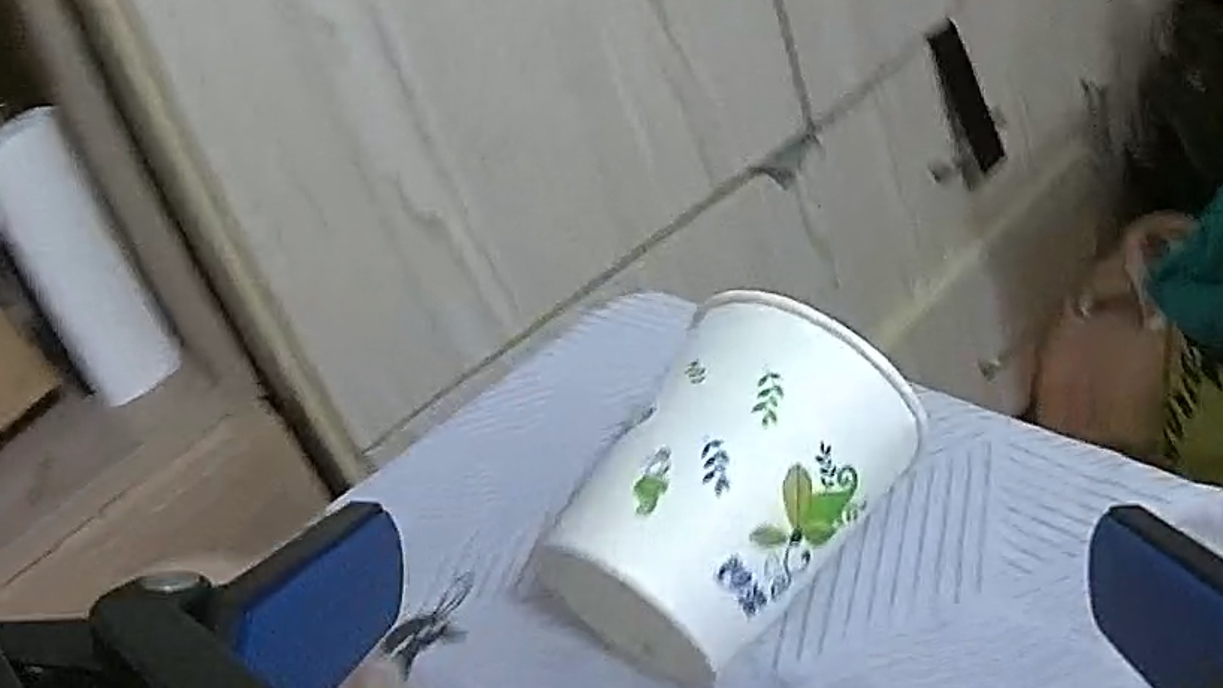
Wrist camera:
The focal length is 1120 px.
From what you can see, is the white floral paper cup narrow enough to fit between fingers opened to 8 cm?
Yes.
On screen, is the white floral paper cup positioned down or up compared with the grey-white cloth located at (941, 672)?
Up.
